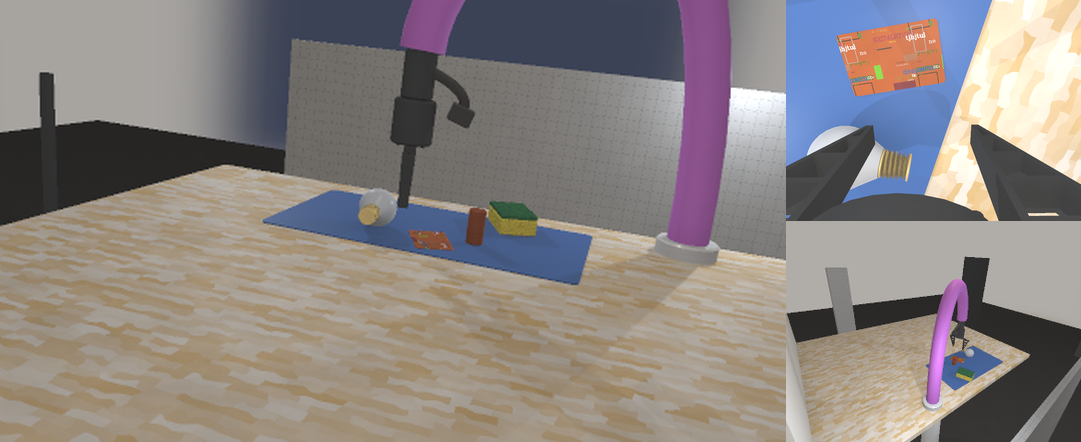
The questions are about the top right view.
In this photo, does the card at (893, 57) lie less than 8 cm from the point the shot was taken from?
no

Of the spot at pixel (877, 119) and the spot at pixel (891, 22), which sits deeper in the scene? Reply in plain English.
The spot at pixel (877, 119) sits farther back.

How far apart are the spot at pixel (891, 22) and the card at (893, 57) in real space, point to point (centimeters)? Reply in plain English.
About 2.8 cm.

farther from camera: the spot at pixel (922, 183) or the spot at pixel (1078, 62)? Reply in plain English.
The spot at pixel (922, 183), I'd say.

